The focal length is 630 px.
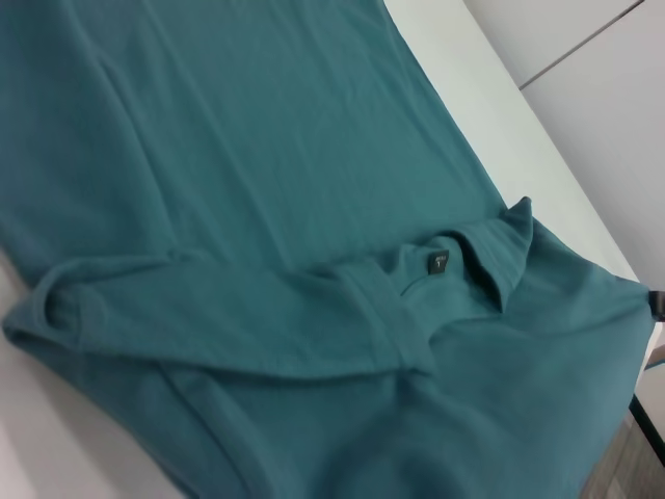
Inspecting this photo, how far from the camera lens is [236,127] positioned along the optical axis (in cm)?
33.4

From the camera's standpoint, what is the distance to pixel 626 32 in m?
0.861

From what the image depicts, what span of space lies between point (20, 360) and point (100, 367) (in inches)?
0.96

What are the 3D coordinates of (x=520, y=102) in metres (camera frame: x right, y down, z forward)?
(0.268, -0.209, 0.879)

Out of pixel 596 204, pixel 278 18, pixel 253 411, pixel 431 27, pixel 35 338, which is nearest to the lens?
pixel 35 338

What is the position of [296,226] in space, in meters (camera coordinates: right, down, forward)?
(-0.015, -0.014, 0.328)

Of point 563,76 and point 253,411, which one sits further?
point 563,76

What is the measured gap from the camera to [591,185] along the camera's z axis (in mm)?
915

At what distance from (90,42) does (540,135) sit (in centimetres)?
71.5

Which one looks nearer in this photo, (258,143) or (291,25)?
(258,143)

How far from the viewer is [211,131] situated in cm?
31.5

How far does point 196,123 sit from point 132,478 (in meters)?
0.172

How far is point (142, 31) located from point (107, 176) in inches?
4.14

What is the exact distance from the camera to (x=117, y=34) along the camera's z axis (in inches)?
11.87

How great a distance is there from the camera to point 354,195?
1.285 feet

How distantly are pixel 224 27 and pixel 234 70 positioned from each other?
0.038 m

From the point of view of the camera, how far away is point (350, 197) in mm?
387

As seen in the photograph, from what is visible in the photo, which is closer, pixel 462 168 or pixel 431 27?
pixel 462 168

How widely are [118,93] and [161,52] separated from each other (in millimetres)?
49

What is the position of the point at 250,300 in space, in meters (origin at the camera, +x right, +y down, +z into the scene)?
(-0.033, 0.021, 0.275)

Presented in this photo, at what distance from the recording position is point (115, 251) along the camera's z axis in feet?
0.777

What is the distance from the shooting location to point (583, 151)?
0.914 m

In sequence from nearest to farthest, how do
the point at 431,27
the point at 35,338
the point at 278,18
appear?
1. the point at 35,338
2. the point at 278,18
3. the point at 431,27
